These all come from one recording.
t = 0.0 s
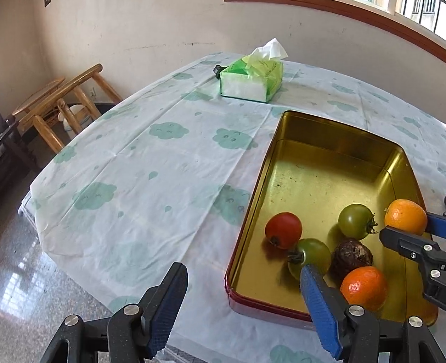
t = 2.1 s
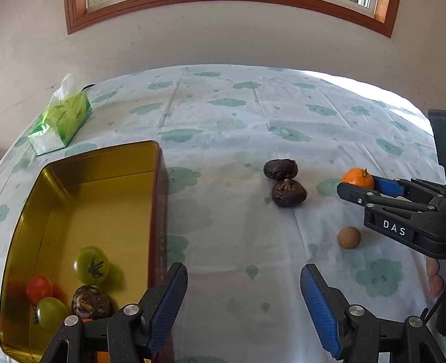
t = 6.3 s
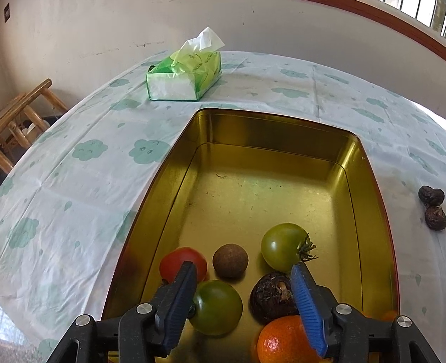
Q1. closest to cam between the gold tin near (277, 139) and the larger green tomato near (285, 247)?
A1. larger green tomato

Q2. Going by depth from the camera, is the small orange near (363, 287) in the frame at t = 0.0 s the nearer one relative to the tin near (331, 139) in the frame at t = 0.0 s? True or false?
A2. true

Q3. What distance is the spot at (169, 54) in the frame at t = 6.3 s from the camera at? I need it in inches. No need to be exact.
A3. 23

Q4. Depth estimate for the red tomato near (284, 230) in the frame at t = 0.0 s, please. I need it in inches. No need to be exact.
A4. 7

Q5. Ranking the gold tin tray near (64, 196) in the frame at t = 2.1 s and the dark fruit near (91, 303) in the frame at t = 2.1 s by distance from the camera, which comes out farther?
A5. gold tin tray

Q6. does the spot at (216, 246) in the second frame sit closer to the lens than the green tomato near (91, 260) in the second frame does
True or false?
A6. false

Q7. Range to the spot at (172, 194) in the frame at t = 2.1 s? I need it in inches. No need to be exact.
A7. 10

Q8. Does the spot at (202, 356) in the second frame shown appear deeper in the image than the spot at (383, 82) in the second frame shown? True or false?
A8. false

